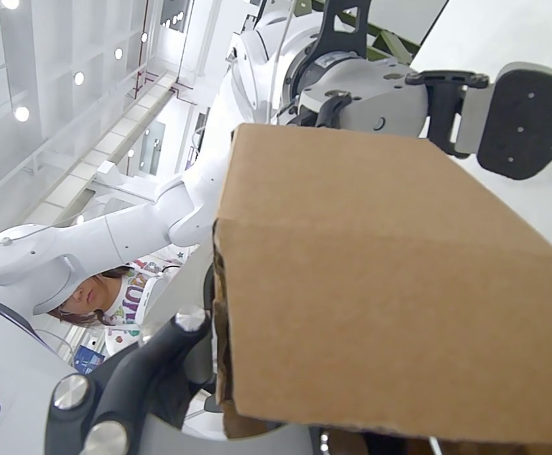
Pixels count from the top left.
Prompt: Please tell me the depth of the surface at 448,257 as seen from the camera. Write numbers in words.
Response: sixty-six millimetres

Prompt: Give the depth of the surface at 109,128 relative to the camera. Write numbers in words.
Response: five thousand six hundred seventy-four millimetres

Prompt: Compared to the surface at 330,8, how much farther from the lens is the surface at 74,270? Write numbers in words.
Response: two hundred sixty-two millimetres

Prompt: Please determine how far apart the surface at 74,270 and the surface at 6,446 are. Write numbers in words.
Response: two hundred fifty-nine millimetres

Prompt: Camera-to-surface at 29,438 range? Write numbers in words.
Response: two hundred ninety-one millimetres

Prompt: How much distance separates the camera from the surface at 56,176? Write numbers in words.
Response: four thousand eight hundred thirty-five millimetres

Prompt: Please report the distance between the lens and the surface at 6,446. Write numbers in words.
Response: two hundred seventy-three millimetres

